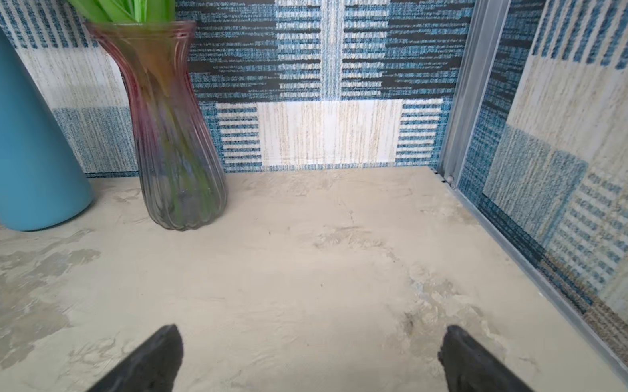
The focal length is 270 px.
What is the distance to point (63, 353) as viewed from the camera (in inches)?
8.66

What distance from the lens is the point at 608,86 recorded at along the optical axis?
0.859ft

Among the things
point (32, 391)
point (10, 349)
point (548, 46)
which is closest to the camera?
point (32, 391)

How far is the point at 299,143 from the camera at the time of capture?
1.632ft

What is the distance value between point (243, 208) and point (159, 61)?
194mm

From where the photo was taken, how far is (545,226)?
1.108 feet

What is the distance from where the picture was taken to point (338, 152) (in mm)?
510

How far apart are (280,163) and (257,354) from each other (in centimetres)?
34.4

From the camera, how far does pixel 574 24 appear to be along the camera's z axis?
29.0 centimetres

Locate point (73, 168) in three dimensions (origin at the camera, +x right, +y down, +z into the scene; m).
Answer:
(-0.321, -0.035, 0.355)

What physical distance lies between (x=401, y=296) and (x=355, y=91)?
324 mm

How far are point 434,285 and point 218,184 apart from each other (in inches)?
10.80

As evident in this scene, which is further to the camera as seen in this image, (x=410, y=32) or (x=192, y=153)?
(x=410, y=32)

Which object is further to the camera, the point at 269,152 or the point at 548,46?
the point at 269,152

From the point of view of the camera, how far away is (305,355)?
221 mm

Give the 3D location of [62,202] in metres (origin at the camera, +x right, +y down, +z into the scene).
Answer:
(-0.326, 0.008, 0.346)

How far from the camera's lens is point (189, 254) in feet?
1.02

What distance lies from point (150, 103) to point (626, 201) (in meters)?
0.47

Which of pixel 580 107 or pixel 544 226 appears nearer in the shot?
pixel 580 107

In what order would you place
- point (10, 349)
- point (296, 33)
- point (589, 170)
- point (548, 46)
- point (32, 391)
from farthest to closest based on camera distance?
point (296, 33), point (548, 46), point (589, 170), point (10, 349), point (32, 391)

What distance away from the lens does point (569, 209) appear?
1.006 feet

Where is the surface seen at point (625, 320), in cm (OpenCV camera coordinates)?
(29.4, 11.0, 25.9)

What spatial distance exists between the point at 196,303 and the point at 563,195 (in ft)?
1.36
